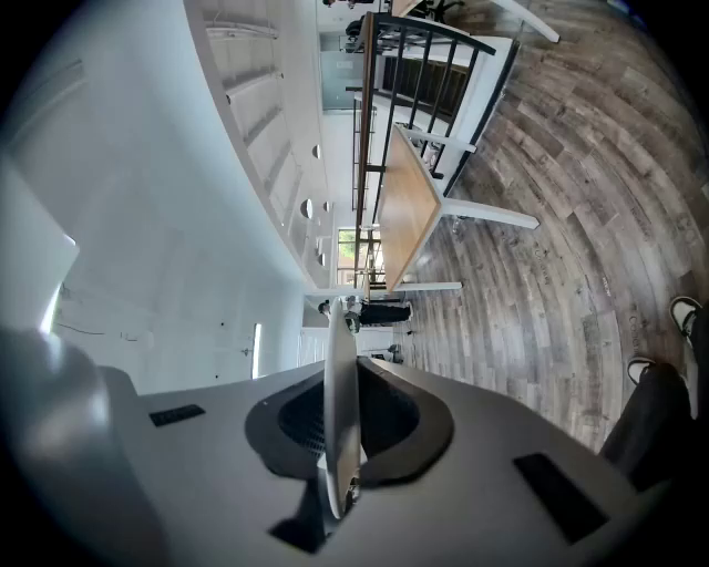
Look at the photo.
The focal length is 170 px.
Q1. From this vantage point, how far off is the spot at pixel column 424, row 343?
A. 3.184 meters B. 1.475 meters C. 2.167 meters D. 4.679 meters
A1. C. 2.167 meters

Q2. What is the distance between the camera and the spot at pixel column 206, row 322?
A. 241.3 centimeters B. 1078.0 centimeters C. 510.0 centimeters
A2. A. 241.3 centimeters

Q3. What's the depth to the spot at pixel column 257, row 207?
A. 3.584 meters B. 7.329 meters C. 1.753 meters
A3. C. 1.753 meters

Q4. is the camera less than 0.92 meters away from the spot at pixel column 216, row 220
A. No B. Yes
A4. A. No

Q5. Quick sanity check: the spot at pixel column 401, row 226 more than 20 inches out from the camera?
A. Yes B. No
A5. A. Yes

